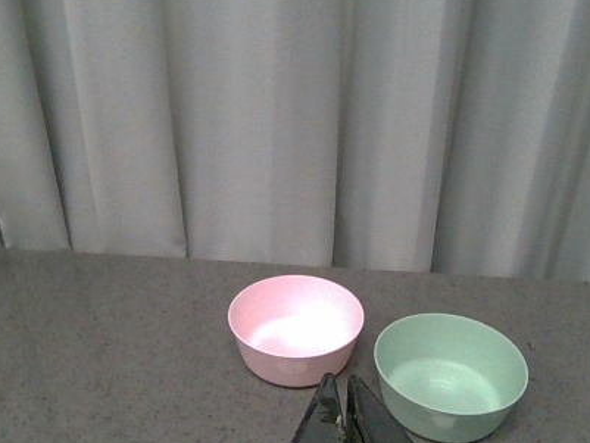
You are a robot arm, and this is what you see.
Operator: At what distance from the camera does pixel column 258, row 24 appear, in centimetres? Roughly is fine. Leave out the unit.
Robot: 55
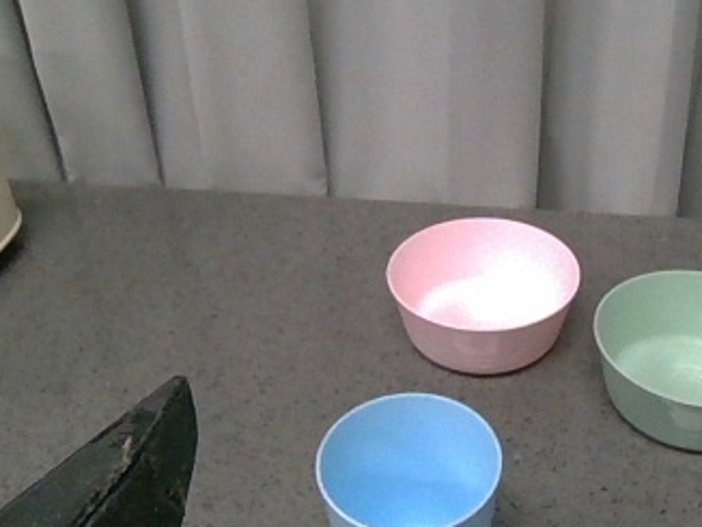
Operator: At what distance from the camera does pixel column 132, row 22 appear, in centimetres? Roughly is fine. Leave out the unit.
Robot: 67
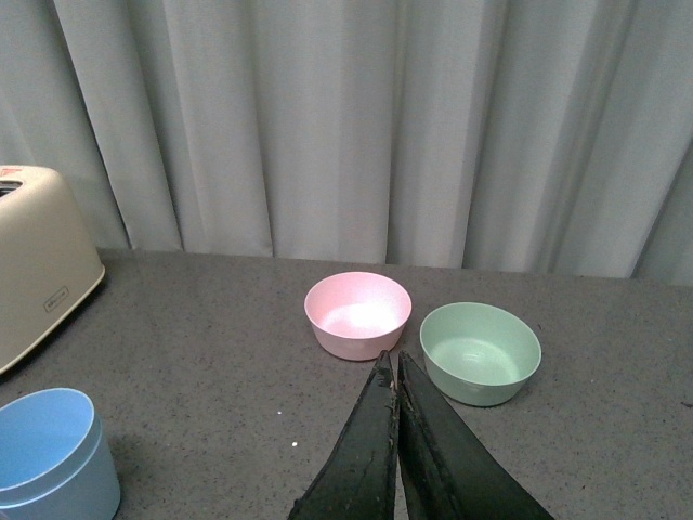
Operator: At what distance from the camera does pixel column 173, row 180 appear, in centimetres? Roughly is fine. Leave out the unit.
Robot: 61
